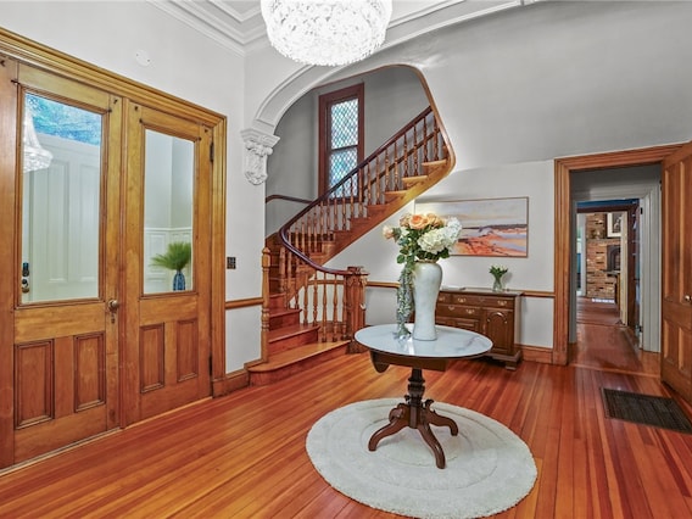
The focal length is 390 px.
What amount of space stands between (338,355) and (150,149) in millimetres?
3057

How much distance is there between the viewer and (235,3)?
302 cm

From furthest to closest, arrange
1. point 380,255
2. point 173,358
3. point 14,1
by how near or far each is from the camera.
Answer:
1. point 380,255
2. point 173,358
3. point 14,1

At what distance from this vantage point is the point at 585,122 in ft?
13.6

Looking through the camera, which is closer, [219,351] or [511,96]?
[219,351]

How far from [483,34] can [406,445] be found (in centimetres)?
350

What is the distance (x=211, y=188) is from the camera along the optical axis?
328 cm

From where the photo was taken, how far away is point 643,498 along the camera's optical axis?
6.74ft

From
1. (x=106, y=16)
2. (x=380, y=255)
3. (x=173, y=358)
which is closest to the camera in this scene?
(x=106, y=16)

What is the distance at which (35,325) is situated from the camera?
226 centimetres

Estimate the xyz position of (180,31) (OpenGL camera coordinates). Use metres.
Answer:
(-1.31, 1.81, -3.01)

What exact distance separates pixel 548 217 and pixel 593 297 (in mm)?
9202

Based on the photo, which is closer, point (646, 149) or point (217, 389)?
point (217, 389)

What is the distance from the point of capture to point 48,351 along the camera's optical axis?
231cm

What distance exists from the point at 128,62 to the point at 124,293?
1.64 metres

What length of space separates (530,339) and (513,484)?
3062 millimetres

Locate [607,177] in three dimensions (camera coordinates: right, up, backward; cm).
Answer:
(350, 111, -532)

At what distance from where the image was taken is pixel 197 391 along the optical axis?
127 inches

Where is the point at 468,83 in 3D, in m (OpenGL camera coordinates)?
(1.29, 1.86, -4.12)

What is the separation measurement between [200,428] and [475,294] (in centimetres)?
332

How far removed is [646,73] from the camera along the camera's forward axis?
3537 mm

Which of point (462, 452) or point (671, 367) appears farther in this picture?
point (671, 367)

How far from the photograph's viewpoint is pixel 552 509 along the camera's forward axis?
194 cm
